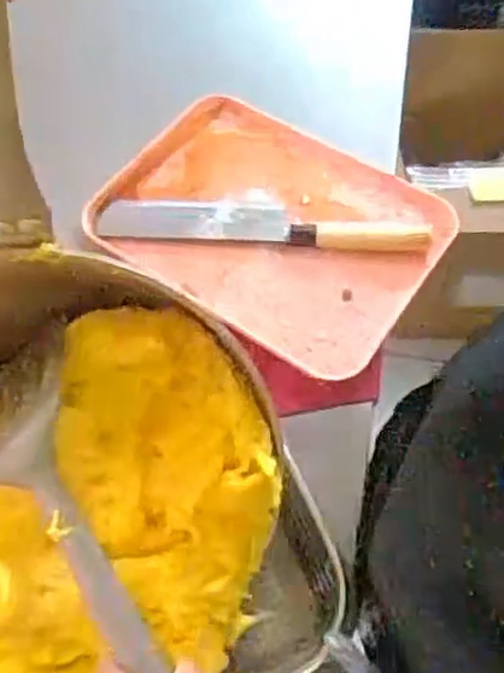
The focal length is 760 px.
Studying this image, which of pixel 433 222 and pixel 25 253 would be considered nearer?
pixel 25 253

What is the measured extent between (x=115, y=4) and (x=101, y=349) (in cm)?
36.5

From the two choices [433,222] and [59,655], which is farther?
[433,222]

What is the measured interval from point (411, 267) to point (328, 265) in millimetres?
73

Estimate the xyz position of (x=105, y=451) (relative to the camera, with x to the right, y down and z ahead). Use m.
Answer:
(-0.089, 0.068, 0.474)

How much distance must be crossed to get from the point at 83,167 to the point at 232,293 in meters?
0.281

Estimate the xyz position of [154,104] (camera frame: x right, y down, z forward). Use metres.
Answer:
(-0.104, -0.248, 0.784)

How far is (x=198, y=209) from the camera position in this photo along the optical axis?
704mm

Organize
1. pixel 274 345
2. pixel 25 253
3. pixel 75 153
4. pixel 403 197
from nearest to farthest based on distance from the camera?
pixel 25 253 < pixel 274 345 < pixel 403 197 < pixel 75 153

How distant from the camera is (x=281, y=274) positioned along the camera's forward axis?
66.9cm

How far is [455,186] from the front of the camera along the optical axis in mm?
1242

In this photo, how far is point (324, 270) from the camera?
67.0cm

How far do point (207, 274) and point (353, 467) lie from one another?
270 millimetres

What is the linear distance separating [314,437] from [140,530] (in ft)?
1.184

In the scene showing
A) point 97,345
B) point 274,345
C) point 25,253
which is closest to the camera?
point 25,253

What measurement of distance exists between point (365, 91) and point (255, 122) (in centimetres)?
14.8

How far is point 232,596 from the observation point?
482 millimetres

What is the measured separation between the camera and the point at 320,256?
674mm

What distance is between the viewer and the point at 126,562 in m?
0.467

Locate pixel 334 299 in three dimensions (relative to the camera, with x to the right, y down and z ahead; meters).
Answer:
(0.072, -0.033, 0.659)

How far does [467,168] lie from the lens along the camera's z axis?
1.254 metres

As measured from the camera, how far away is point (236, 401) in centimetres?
46.1

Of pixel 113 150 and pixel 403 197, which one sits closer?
pixel 403 197
